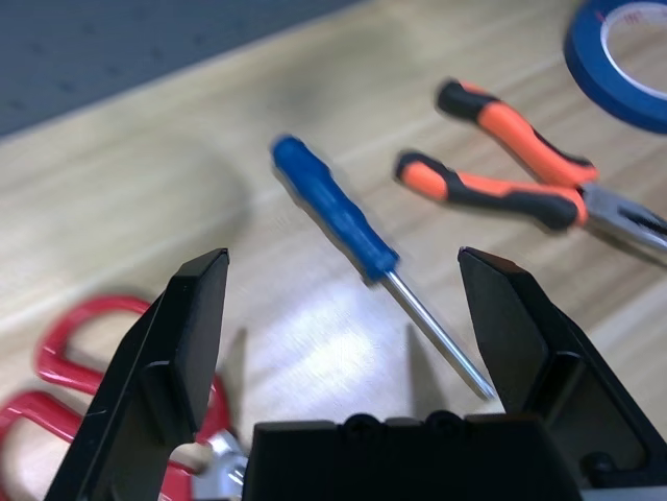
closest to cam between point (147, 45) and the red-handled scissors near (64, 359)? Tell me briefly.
The red-handled scissors near (64, 359) is closer.
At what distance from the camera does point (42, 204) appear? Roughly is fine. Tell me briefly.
Close to 20 centimetres.
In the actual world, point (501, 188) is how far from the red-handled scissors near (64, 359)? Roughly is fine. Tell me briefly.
About 22 centimetres, straight-line.
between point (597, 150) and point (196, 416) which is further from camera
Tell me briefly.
Probably point (597, 150).
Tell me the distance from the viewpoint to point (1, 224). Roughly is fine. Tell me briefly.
Close to 20 centimetres.
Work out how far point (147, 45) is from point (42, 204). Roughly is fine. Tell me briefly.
Somewhere around 10 centimetres.
